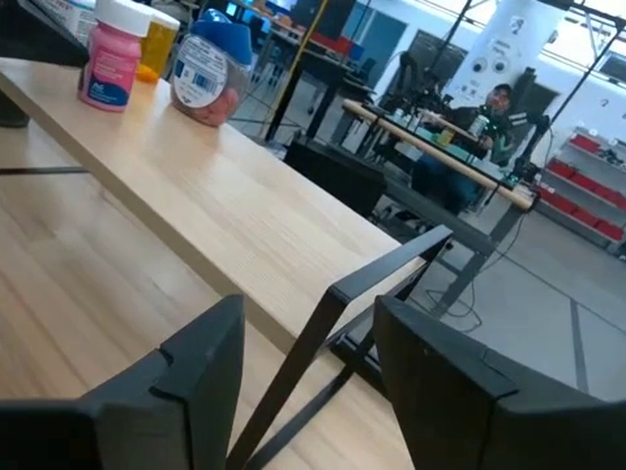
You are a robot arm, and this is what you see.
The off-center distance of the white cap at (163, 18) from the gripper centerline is 12.0 centimeters left.
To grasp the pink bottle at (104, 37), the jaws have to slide left.
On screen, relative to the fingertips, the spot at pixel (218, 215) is higher.
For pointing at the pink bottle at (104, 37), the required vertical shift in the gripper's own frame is up.
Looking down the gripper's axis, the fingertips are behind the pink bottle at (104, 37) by 23.3 centimeters.
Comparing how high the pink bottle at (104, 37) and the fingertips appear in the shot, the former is higher.
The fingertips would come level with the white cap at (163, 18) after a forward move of 36.3 centimeters.
